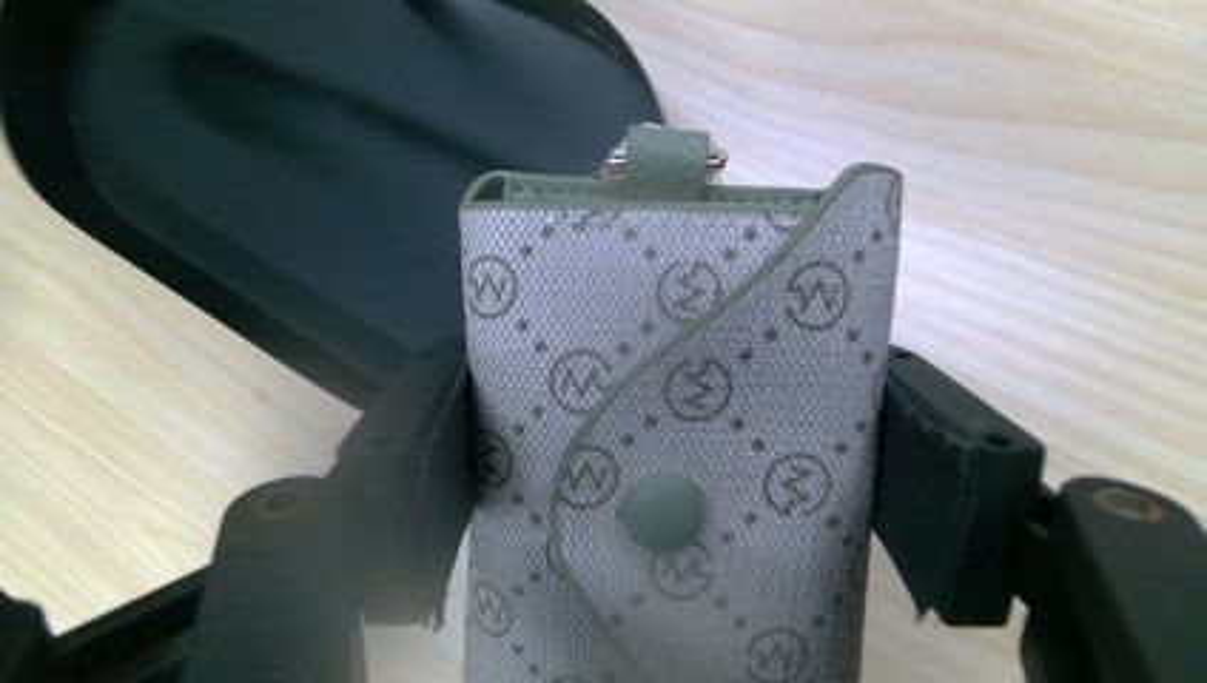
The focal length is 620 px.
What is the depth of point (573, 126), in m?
0.213
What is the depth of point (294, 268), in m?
0.244
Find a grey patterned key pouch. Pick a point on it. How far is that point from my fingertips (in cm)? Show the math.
Where the fingertips would meet: at (651, 377), depth ≈ 11.2 cm
Grey patterned key pouch: at (681, 297), depth ≈ 7.3 cm
Ahead = object depth − fingertip depth = 7.3 − 11.2 = -3.9 cm
Right of the fingertips ≈ 0.0 cm
Down from the fingertips ≈ -1.2 cm
Distance = √(ahead² + right² + down²) = √((-3.9)² + 0.0² + (-1.2)²) = 4.1 cm
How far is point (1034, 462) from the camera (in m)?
0.065
